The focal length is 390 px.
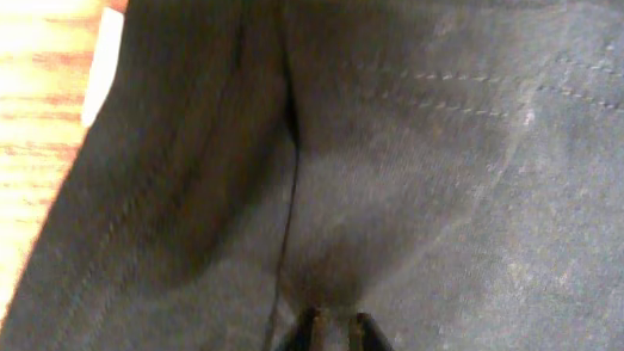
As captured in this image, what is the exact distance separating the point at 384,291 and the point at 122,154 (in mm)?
77

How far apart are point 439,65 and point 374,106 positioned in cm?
1.9

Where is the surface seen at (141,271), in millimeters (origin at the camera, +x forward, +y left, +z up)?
(106, 45, -26)

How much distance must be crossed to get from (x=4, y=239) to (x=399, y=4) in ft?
0.377

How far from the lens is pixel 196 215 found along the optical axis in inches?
3.98

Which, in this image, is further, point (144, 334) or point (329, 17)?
point (144, 334)

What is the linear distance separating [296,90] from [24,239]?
0.266 ft

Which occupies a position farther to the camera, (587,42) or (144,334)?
(144,334)

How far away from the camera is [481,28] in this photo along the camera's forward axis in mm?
89

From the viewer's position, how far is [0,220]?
4.06 inches

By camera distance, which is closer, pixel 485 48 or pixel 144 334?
pixel 485 48

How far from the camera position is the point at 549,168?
9.8cm

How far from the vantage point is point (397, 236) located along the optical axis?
0.340ft

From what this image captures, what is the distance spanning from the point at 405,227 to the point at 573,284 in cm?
5.5

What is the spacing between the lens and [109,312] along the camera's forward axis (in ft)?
0.357

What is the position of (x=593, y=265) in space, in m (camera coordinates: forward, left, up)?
(0.106, -0.082, -0.026)

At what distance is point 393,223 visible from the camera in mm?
103

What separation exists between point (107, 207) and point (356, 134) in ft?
0.213

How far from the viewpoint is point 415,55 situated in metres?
0.092

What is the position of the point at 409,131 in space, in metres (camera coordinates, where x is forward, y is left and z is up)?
(0.096, -0.024, 0.011)

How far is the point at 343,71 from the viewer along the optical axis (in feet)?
0.301
